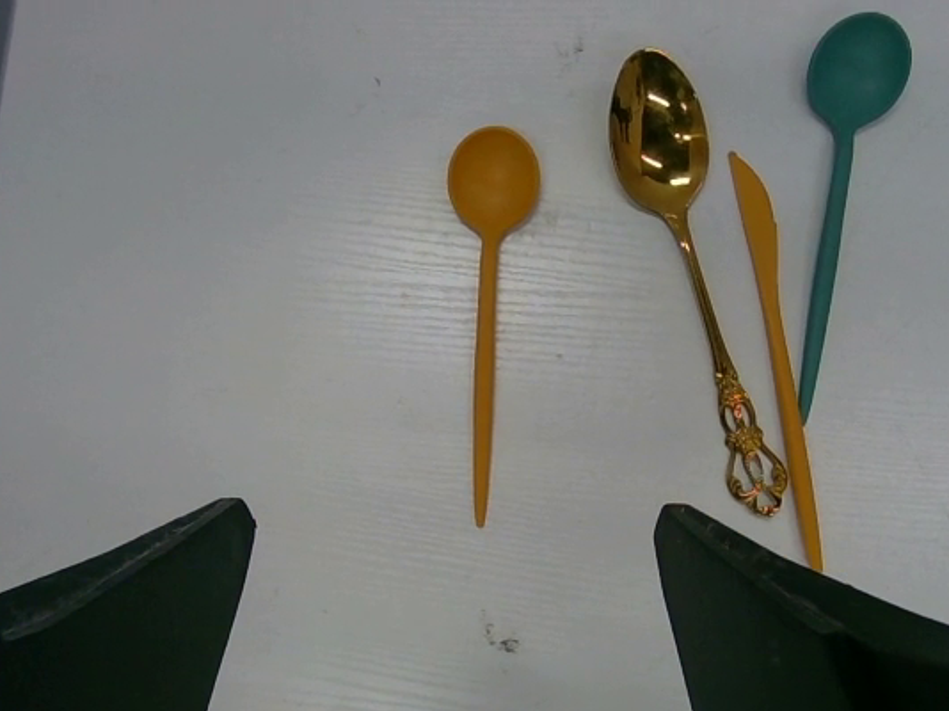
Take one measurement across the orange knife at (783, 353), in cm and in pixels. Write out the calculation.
True span ≈ 17.1 cm
Endpoints: (747, 165), (821, 547)
Apparent span = √((821 - 747)² + (547 - 165)²) = 389 px
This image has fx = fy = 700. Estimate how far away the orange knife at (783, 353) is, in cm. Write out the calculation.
Distance = focal length × true span / apparent span = 700 × 17.1 / 389 = 30.8 cm
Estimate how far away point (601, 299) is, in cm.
31.1
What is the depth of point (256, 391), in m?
0.324
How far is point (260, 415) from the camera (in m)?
0.323
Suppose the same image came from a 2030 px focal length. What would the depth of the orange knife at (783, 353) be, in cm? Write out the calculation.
Distance = focal length × true span / apparent span = 2030 × 17.1 / 389 = 89.2 cm
